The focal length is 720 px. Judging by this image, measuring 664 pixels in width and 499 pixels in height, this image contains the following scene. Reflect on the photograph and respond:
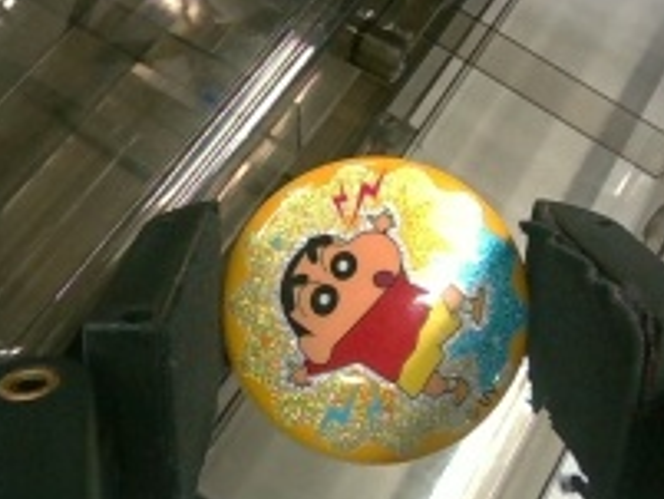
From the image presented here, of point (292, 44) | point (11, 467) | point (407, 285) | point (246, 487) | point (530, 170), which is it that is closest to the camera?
point (11, 467)

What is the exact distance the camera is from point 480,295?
0.088 meters

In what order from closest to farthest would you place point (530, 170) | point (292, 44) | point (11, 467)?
point (11, 467) → point (292, 44) → point (530, 170)

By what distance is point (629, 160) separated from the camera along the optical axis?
0.769ft

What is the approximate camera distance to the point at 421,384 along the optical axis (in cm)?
8.7

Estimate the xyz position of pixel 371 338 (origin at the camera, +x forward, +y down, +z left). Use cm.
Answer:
(8.7, 1.1, -0.5)

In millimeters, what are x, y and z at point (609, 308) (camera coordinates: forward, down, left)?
(76, 6, -29)

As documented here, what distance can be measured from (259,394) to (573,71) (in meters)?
0.213

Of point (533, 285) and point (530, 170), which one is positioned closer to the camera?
point (533, 285)

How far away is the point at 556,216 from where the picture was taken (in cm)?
9.2

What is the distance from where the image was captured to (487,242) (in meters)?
0.089

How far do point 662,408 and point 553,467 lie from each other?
0.145 m

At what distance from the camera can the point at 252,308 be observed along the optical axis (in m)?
0.088

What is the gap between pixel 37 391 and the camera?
0.068 metres

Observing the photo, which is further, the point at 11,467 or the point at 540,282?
the point at 540,282

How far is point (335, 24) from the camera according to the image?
0.139 meters

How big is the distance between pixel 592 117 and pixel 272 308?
0.655 feet

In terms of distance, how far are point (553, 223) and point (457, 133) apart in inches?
6.34

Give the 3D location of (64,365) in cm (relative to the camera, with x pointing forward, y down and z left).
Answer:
(7.1, 1.2, 2.7)

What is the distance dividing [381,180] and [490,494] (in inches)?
5.63

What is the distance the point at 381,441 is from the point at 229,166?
62 millimetres

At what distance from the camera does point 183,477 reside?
75mm

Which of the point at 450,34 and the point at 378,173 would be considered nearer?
the point at 378,173
